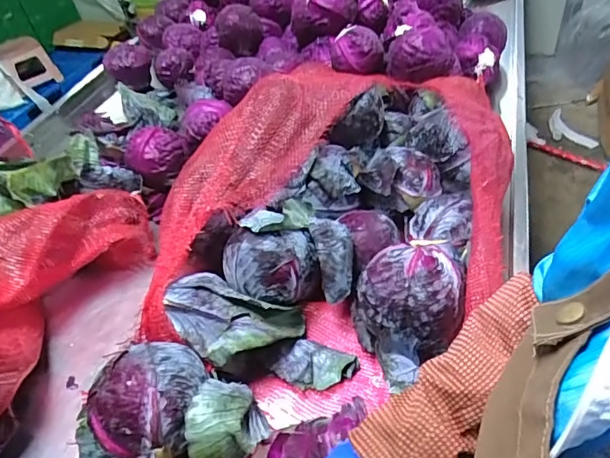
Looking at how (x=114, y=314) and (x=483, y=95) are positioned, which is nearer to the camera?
(x=114, y=314)

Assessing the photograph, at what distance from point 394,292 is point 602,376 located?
39.1 cm

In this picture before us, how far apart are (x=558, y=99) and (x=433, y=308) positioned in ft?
6.543

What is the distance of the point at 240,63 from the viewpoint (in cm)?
97.3

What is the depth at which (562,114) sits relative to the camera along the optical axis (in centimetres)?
209.5

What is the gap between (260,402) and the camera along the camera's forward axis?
2.083 feet

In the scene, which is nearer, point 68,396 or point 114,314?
point 68,396

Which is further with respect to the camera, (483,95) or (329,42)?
(329,42)

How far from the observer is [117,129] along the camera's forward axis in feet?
3.819

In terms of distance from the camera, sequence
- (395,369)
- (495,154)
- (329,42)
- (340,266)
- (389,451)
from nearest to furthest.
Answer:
(389,451), (395,369), (340,266), (495,154), (329,42)

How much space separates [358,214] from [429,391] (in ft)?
1.119

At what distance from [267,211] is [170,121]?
523mm

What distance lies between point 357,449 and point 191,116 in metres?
0.739

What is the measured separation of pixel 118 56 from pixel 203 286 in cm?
81.7

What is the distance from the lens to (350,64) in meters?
0.944

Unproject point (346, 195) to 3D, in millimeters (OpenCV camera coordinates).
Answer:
(66, -53, 764)

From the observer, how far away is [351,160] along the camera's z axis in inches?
30.50

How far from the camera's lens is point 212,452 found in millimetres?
529

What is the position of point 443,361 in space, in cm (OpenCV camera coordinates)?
(12.3, 11.8, 42.8)

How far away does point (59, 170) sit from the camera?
821 millimetres

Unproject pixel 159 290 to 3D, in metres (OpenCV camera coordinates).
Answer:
(-0.187, 0.079, 0.639)

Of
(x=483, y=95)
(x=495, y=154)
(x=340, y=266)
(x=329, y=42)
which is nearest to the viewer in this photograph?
(x=340, y=266)

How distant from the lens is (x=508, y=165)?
77.2 centimetres
